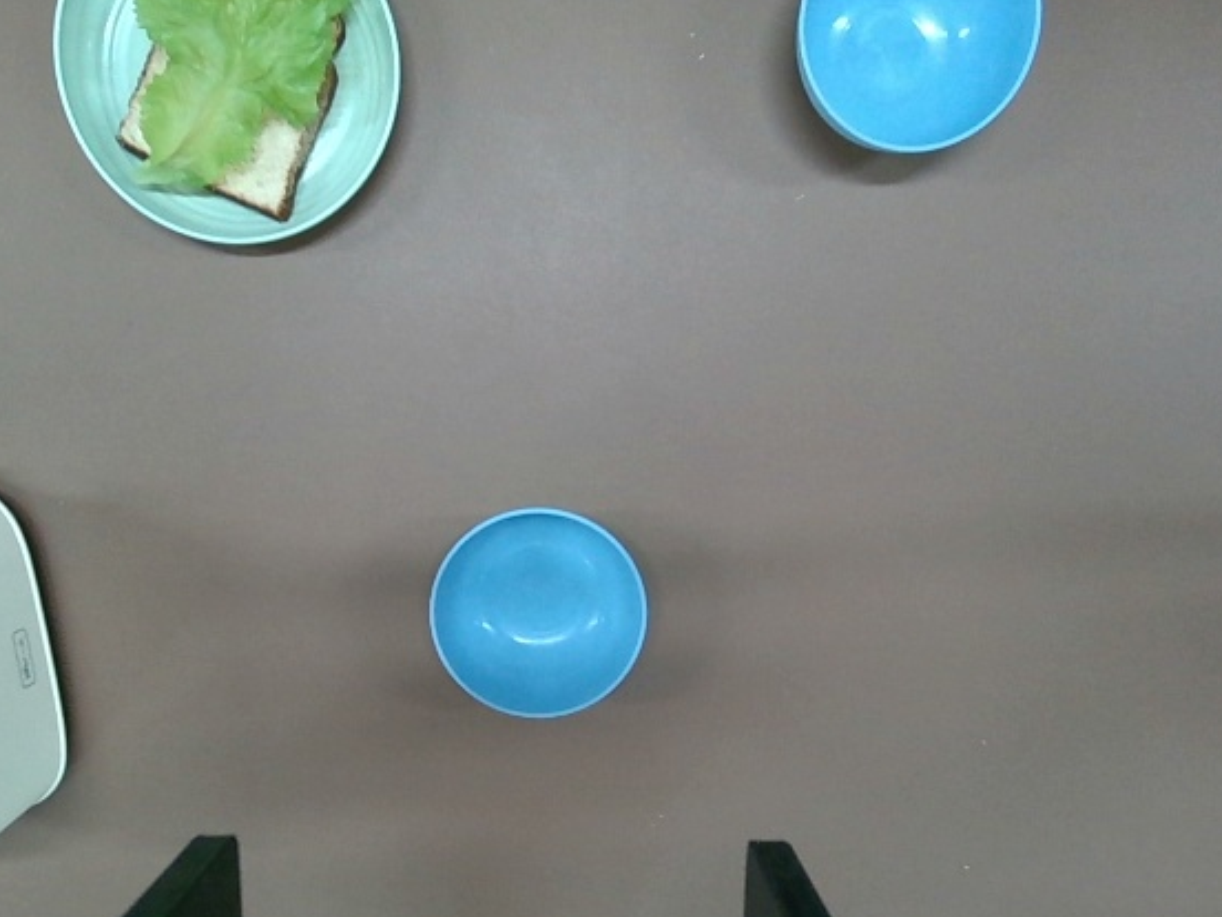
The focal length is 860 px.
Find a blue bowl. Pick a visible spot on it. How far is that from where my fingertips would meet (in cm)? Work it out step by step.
Where the fingertips would meet: pixel (497, 859), depth ≈ 16.4 cm
Blue bowl: pixel (536, 592), depth ≈ 57.6 cm
Ahead = object depth - fingertip depth = 57.6 - 16.4 = 41.2 cm
Right of the fingertips ≈ 0.0 cm
Down from the fingertips ≈ -2.3 cm
Straight-line distance = √(ahead² + right² + down²) = √(41.2² + 0.0² + (-2.3)²) = 41.3 cm
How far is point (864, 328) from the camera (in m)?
0.549
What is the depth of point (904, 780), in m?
0.615
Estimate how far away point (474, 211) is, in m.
0.533
